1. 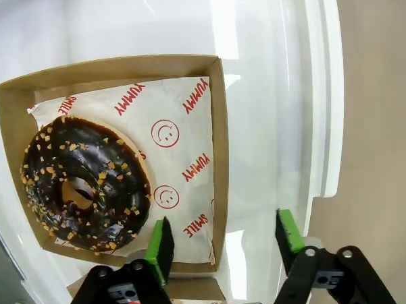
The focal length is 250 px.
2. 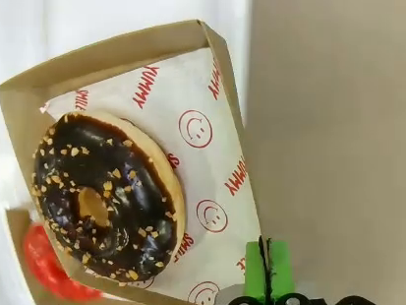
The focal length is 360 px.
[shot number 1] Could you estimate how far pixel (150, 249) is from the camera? approximately 111 mm
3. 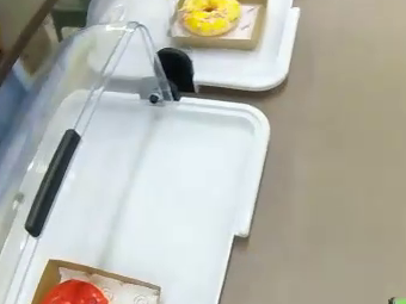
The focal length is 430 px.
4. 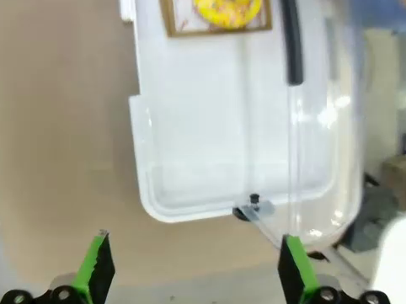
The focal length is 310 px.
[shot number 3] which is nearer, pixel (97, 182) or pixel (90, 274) pixel (90, 274)
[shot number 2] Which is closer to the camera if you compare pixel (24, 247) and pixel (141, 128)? pixel (141, 128)
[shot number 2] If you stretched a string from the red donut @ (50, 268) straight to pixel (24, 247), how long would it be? approximately 38 mm
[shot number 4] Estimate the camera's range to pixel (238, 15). approximately 367 mm
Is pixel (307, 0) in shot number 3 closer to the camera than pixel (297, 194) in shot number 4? no
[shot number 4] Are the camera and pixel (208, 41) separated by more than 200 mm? yes
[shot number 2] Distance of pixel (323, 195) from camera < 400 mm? yes
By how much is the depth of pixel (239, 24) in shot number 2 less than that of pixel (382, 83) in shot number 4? 1160 mm
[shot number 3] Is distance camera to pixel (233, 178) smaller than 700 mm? yes
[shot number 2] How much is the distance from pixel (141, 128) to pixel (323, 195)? approximately 191 mm
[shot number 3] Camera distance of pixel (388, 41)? approximately 637 mm
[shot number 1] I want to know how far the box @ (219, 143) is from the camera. approximately 138 mm
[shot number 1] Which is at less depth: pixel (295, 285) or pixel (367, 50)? pixel (295, 285)
